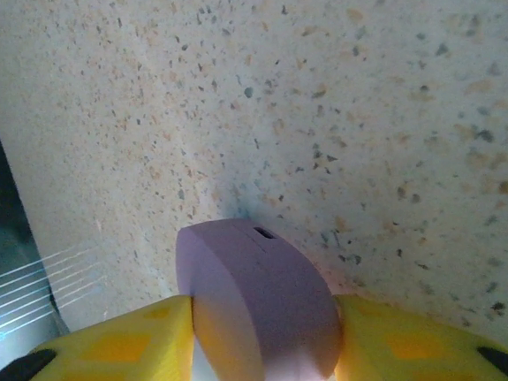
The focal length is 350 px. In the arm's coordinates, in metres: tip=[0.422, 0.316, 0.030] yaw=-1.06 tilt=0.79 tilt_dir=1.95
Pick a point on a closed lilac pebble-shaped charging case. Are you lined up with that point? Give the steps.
Closed lilac pebble-shaped charging case: pixel (257, 308)
Going straight down, the gripper lands at: (263, 313)
Error right in the image ≈ 0.011 m
Error up in the image ≈ 0.016 m
Image right, in the arm's axes = (cos(yaw), sin(yaw)) = (cos(-1.06), sin(-1.06)) = (0.489, -0.872)
Image up, in the arm's axes = (-sin(yaw), cos(yaw)) = (0.872, 0.489)
Move = error right * image right + error up * image up = 0.011 * (0.489, -0.872) + 0.016 * (0.872, 0.489) = (0.019, -0.002) m
Target = tip + move = (0.422, 0.316) + (0.019, -0.002) = (0.441, 0.314) m
Length of the move = sqrt(0.019^2 + (-0.002)^2) = 0.019 m
Lined up (within 0.02 m)? 0.019 < 0.02, so yes
